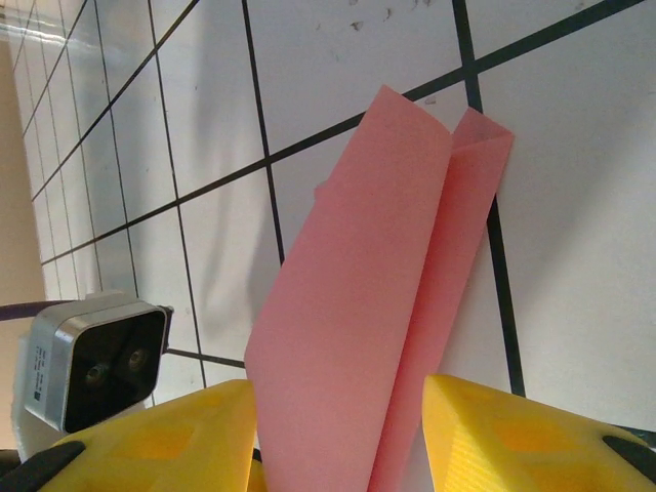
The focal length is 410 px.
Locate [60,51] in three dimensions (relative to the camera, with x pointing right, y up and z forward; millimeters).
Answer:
(-278, 207, 418)

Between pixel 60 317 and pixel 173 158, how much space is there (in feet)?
0.458

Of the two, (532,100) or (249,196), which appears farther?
(249,196)

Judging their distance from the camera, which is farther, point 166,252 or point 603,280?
point 166,252

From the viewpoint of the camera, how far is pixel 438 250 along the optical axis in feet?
0.401

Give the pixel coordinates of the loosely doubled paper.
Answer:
(359,277)

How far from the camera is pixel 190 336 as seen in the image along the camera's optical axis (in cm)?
26.6

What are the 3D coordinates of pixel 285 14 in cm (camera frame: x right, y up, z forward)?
(-1.8, 9.8, 16.8)

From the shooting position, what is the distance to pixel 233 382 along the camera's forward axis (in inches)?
3.39

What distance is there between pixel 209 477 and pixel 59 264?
575 millimetres

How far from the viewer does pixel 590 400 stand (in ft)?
0.335

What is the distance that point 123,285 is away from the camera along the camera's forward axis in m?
0.353

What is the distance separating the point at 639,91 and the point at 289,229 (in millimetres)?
129

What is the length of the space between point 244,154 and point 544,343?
6.04 inches

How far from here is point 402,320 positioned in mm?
120

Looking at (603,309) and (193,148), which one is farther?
(193,148)

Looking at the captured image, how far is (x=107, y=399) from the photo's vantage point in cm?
15.7

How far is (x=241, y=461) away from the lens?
8.2 cm
